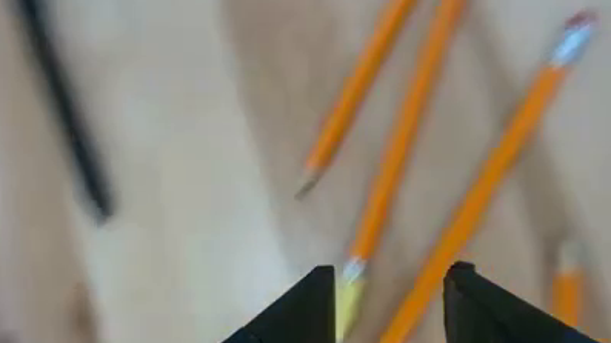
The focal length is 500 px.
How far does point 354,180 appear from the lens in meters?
0.19

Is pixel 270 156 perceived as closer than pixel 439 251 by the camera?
No

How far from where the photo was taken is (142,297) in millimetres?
209

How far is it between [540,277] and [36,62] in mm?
233

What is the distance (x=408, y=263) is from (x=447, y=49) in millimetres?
80

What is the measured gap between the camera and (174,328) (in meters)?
0.20

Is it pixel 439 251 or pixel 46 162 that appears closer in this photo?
pixel 439 251

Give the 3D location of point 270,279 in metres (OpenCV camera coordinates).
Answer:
(-0.013, 0.042, 0.194)

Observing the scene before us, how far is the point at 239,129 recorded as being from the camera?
20.5cm

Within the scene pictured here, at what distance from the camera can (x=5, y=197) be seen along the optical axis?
235mm

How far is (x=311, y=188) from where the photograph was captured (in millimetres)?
193

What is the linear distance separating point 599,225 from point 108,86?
0.20 metres

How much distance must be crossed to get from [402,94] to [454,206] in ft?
0.15

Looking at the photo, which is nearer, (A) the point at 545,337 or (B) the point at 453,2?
(A) the point at 545,337

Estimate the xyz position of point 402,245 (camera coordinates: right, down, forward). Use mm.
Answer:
(36, 27, 180)

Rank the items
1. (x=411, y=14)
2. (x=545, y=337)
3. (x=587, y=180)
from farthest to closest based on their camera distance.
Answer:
(x=411, y=14)
(x=587, y=180)
(x=545, y=337)

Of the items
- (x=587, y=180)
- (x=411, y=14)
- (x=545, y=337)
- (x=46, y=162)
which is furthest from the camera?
(x=46, y=162)

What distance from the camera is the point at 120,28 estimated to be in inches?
8.97

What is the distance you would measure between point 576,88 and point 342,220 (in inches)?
3.78

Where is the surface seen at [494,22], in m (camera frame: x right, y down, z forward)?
(0.070, -0.055, 0.180)

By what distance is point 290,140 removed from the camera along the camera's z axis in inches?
7.80

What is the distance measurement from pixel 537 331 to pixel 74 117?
21.3 cm

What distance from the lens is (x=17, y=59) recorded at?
24.3 centimetres
